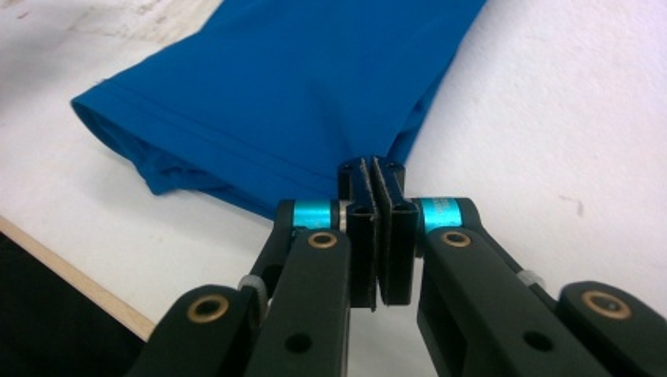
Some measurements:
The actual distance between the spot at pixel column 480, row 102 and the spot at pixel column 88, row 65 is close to 266 millimetres.
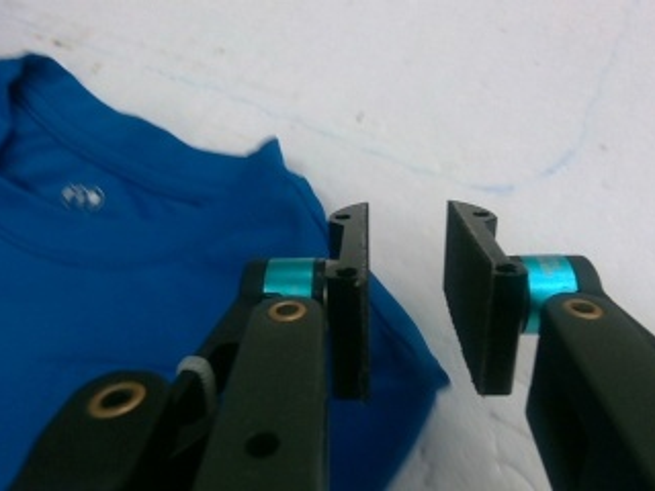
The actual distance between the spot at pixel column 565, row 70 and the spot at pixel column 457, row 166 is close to 64 millimetres.
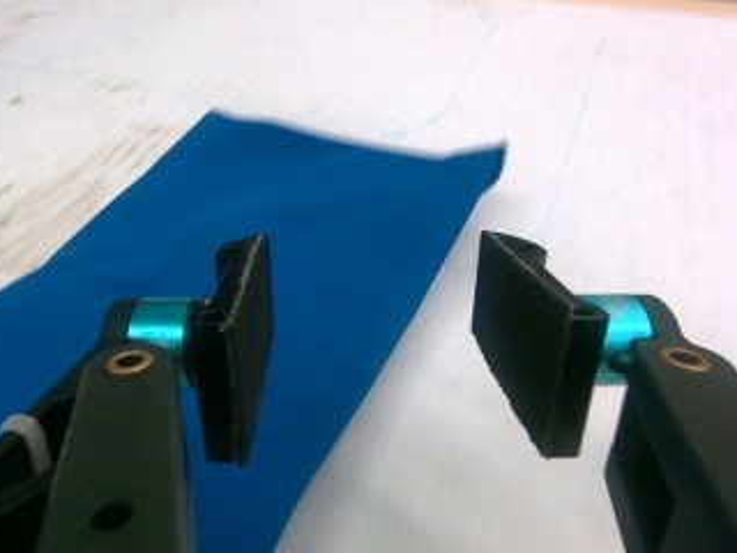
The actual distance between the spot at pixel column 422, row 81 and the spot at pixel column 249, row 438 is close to 286 millimetres.
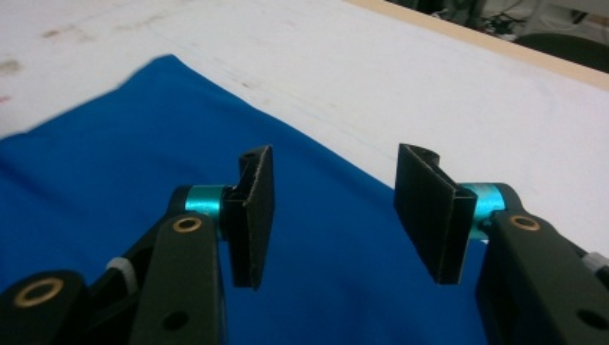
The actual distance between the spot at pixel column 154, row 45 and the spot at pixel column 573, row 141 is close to 395 millimetres.
